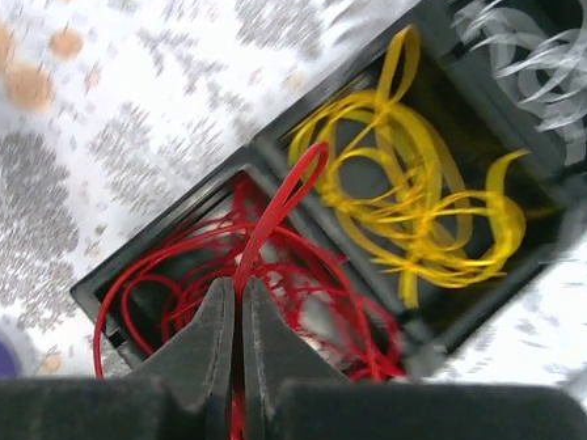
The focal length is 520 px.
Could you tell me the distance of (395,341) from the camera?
0.272 meters

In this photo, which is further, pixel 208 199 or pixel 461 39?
pixel 461 39

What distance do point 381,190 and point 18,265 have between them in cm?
24.5

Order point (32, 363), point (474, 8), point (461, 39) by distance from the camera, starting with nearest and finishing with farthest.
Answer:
1. point (461, 39)
2. point (32, 363)
3. point (474, 8)

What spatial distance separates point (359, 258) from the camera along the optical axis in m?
0.272

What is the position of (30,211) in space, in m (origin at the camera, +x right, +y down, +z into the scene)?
(-0.172, -0.006, 0.323)

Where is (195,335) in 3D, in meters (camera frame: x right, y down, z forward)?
(-0.019, 0.022, 0.096)

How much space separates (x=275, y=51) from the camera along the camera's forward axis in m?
0.354

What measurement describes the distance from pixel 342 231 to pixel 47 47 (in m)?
0.233

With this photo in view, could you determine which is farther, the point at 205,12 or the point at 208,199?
the point at 205,12

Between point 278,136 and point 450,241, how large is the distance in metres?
0.145

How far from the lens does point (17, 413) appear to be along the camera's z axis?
31 millimetres

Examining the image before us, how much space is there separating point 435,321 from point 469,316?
0.067 ft

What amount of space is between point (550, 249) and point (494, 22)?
0.505 feet

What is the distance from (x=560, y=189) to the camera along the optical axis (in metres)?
0.296

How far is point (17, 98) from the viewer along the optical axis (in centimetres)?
32.6

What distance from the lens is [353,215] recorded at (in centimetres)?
33.5

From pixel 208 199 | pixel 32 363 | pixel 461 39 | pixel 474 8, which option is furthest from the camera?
pixel 474 8

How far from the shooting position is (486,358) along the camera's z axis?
365 millimetres

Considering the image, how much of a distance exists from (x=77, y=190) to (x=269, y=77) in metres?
0.150

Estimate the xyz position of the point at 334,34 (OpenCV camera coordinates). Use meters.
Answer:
(0.028, -0.129, 0.361)

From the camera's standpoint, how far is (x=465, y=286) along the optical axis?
0.338 metres
